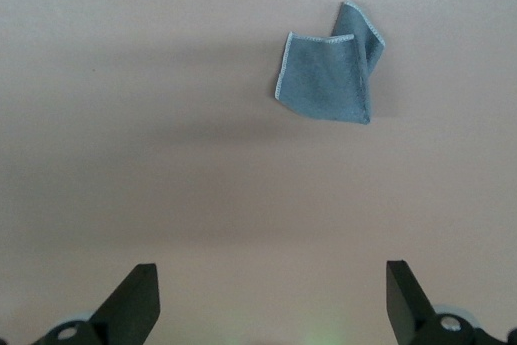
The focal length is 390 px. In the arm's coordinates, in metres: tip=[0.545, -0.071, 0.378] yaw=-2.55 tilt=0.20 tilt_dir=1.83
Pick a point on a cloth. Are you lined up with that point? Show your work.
Cloth: at (323, 79)
Going straight down, the gripper lands at: (306, 90)
Offset right in the picture ≈ 0.022 m
Offset up in the picture ≈ 0.014 m
Picture right, in the arm's axes = (cos(yaw), sin(yaw)) = (cos(-2.55), sin(-2.55)) = (-0.830, -0.558)
Picture up, in the arm's axes = (-sin(yaw), cos(yaw)) = (0.558, -0.830)
Move = offset right * picture right + offset up * picture up = 0.022 * (-0.830, -0.558) + 0.014 * (0.558, -0.830) = (-0.010, -0.024) m
Goal = tip + move = (0.545, -0.071) + (-0.010, -0.024) = (0.535, -0.095) m
Distance to move = sqrt((-0.010)^2 + (-0.024)^2) = 0.026 m
Lined up (within 0.02 m)? 0.026 >= 0.02, so no
